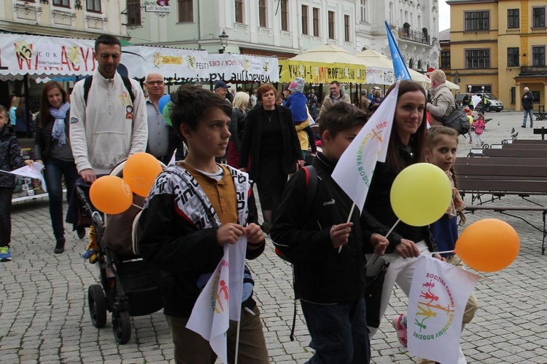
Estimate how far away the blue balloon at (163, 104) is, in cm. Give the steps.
Edge pixels: (169, 95), (159, 111)
Physical size: about 18.8 cm
Size in pixels = sqrt((169 - 159)^2 + (111 - 95)^2) = 19 px
Focal length: about 710 px
Distance = focal length * physical size / size in pixels = 710 * 18.8 / 19 = 702.5 cm
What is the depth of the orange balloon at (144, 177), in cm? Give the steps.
Edge pixels: (153, 156), (132, 192)
Physical size: about 25.8 cm
Size in pixels = sqrt((153 - 132)^2 + (192 - 156)^2) = 42 px
Distance = focal length * physical size / size in pixels = 710 * 25.8 / 42 = 436.1 cm
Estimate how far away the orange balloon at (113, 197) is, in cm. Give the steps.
Edge pixels: (89, 195), (132, 195)
Physical size: about 27.1 cm
Size in pixels = 132 - 89 = 43 px
Distance = focal length * physical size / size in pixels = 710 * 27.1 / 43 = 447.5 cm
